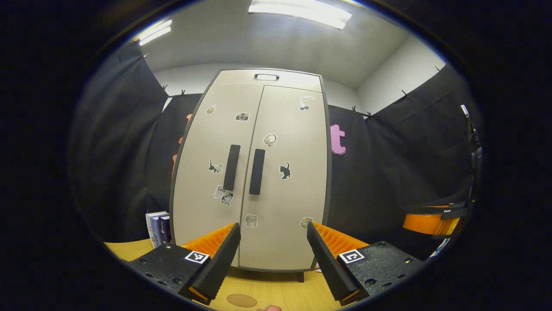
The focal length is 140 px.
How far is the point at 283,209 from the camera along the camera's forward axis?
38.3 centimetres

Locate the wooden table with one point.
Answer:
[280,290]

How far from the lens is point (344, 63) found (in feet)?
4.377

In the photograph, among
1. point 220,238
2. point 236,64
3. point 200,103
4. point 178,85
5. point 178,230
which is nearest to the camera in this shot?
point 220,238

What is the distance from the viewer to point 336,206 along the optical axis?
0.822 meters

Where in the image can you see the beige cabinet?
[249,173]

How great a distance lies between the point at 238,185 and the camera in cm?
39.5

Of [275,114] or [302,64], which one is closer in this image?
[275,114]

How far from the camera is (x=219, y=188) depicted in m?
0.390

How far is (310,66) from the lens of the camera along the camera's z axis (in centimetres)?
157.9

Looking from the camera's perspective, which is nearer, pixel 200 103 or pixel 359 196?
pixel 200 103

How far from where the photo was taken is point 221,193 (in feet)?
1.269

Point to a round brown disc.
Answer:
[241,300]

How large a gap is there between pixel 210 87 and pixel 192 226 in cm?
66.1

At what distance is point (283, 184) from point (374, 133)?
40.29 inches

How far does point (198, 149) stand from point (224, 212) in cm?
25.3

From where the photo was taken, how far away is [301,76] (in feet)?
1.810

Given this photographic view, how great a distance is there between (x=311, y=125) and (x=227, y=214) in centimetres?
42.7

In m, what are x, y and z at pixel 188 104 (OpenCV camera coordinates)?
(-0.821, -0.572, 1.025)

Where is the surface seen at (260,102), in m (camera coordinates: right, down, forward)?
(-0.057, -0.241, 0.492)
